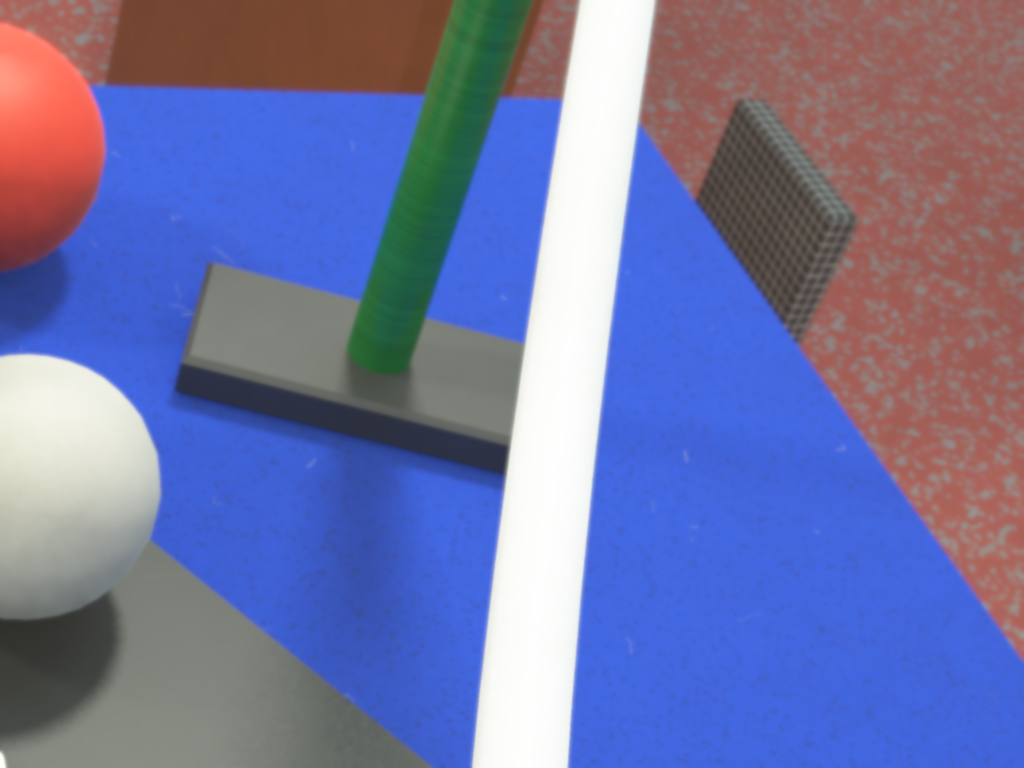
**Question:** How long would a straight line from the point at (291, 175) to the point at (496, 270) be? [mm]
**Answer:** 79 mm

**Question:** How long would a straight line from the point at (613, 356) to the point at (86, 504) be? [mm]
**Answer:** 248 mm

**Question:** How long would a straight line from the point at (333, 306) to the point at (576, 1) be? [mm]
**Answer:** 2253 mm

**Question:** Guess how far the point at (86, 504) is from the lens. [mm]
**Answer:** 515 mm

